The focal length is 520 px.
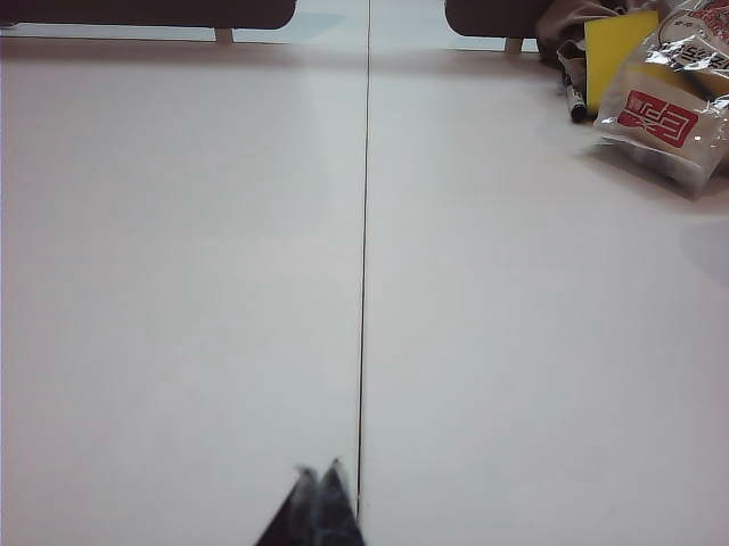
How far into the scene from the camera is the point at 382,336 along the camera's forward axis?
0.282 meters

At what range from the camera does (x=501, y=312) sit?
0.302m

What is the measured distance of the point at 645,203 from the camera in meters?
0.408

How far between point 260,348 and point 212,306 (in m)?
0.046

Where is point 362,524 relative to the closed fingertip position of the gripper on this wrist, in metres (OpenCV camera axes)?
(0.006, 0.061, 0.105)

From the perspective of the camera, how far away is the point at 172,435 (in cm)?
23.0

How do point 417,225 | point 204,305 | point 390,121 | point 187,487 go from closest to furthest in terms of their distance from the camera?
point 187,487 < point 204,305 < point 417,225 < point 390,121

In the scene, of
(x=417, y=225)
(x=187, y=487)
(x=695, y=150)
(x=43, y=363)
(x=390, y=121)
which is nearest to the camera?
(x=187, y=487)

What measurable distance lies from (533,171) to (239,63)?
1.343 feet

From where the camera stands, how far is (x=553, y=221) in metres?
0.381

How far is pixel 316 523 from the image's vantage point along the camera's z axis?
79 mm

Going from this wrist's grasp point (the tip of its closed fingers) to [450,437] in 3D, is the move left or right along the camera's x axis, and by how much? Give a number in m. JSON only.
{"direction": "right", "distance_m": 0.045}

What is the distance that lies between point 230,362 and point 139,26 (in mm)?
687

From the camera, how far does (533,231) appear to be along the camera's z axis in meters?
0.371

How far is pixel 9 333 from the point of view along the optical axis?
0.903 feet

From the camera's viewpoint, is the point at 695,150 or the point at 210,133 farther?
the point at 210,133

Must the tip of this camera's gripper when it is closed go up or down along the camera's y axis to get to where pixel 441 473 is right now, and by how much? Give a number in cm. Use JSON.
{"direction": "down", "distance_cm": 4.8}

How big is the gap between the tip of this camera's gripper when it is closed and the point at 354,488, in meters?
0.128

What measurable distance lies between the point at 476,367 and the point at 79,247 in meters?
0.262

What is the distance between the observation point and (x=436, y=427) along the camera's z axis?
0.779 ft

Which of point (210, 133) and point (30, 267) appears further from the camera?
point (210, 133)

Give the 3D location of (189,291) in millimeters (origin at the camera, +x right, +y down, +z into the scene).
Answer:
(-107, 12, 307)

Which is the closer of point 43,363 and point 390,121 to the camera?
point 43,363

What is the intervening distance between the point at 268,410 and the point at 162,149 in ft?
1.001

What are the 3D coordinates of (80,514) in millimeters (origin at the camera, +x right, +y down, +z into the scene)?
(-113, 94, 201)

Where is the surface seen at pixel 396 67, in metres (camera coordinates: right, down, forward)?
(0.033, -0.260, 0.662)

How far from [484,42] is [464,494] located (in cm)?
71.2
